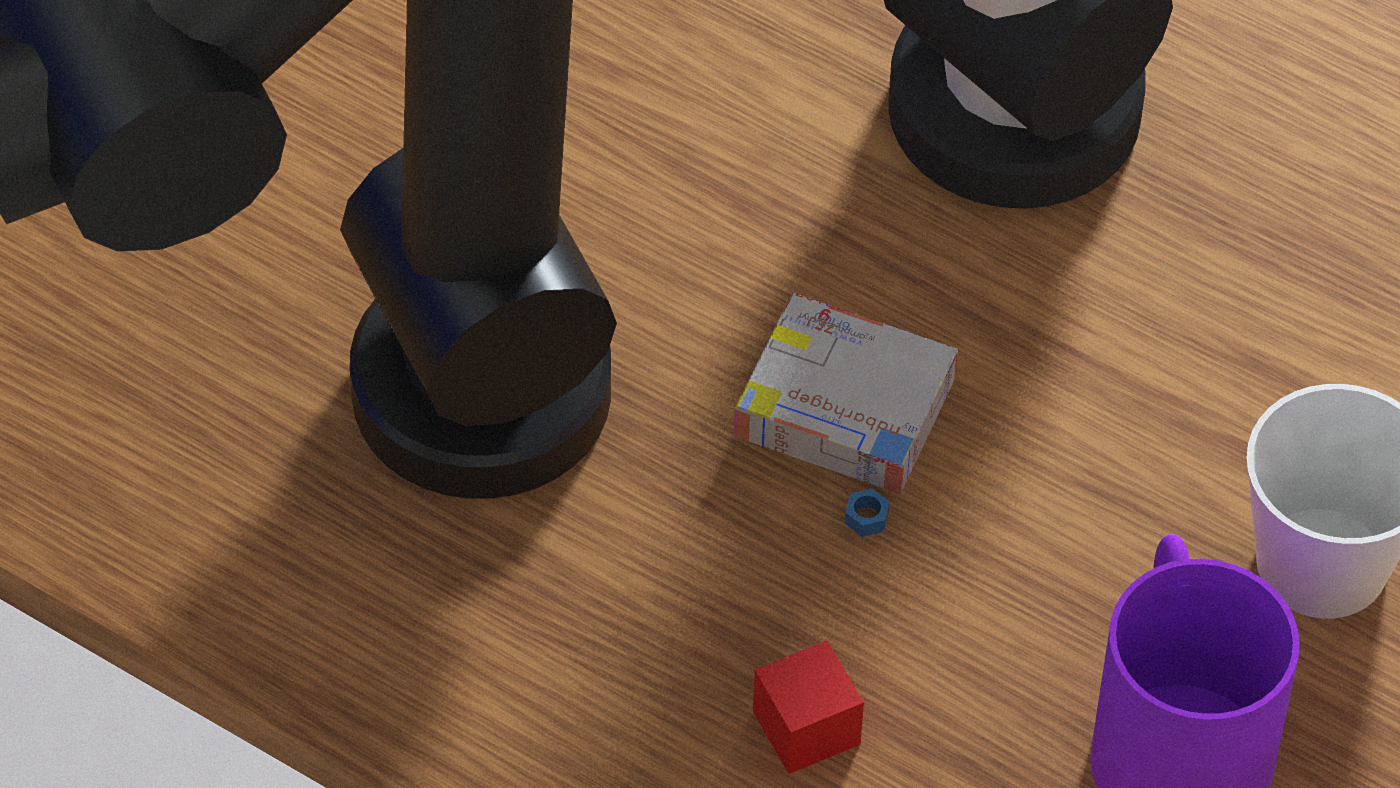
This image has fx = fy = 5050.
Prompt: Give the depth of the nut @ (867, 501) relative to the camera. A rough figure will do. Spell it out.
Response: two hundred forty-three centimetres

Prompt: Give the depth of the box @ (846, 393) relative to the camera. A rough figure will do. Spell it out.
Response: two hundred forty-four centimetres

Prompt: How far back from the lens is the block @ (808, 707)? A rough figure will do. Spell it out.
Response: two hundred thirty-three centimetres

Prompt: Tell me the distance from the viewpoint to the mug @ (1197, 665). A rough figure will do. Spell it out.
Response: two hundred thirty-six centimetres

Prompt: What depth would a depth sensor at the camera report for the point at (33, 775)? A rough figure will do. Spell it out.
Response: three hundred eleven centimetres

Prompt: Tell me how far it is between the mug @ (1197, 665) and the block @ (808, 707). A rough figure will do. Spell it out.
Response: nineteen centimetres

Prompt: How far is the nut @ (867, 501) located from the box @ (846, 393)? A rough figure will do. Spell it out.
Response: five centimetres

